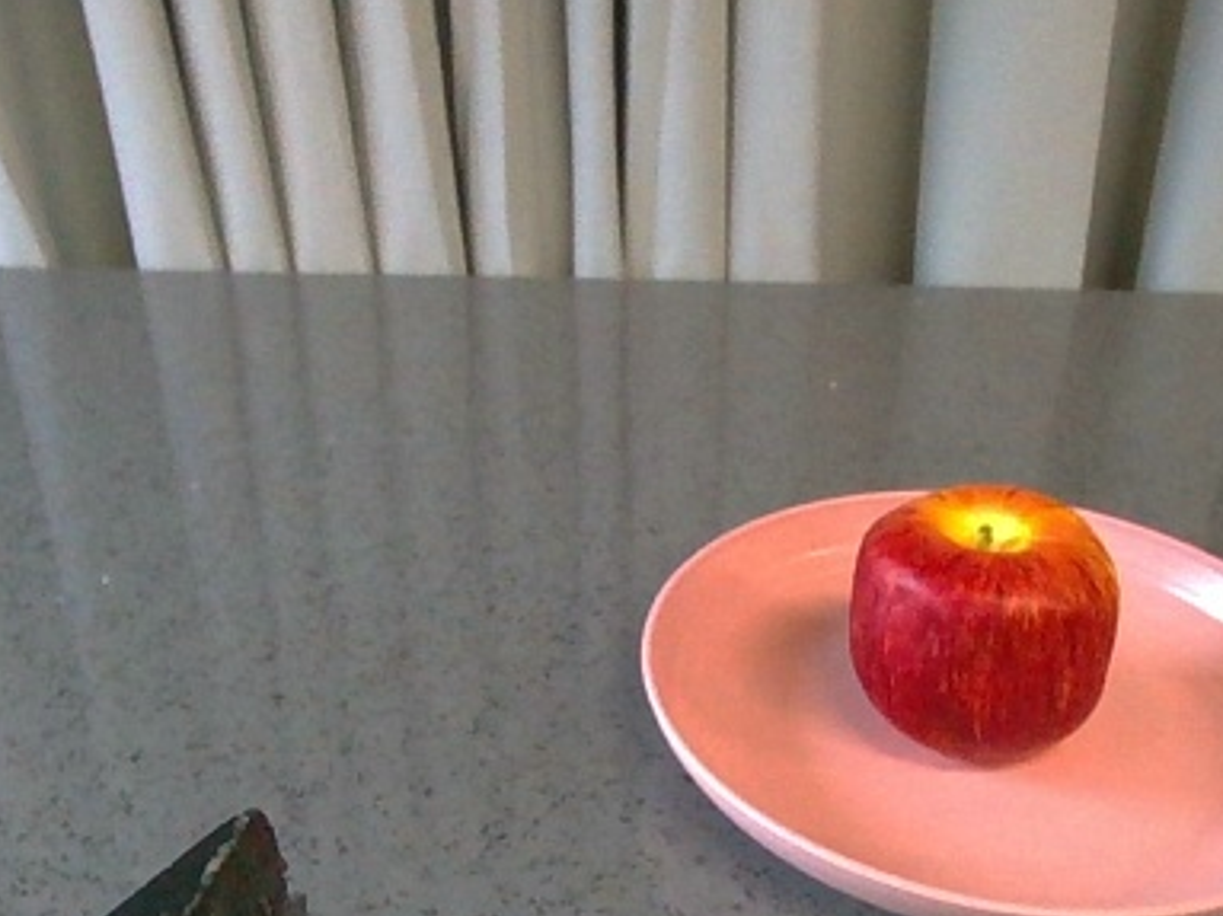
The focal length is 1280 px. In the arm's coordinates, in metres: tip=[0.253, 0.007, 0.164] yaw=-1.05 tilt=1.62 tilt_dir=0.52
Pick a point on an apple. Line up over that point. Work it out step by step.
Apple: pixel (985, 604)
Spot straight below the gripper: below the image
Error right in the image ≈ 0.067 m
Error up in the image ≈ 0.184 m
Image right, in the arm's axes = (cos(yaw), sin(yaw)) = (cos(-1.05), sin(-1.05)) = (0.498, -0.867)
Image up, in the arm's axes = (-sin(yaw), cos(yaw)) = (0.867, 0.498)
Move = error right × image right + error up × image up = 0.067 × (0.498, -0.867) + 0.184 × (0.867, 0.498) = (0.193, 0.034) m
Target = tip + move = (0.253, 0.007) + (0.193, 0.034) = (0.446, 0.041) m
Length of the move = √(0.193² + 0.034²) = 0.196 m
Lined up already (within 0.02 m)? 0.196 ≥ 0.02, so no
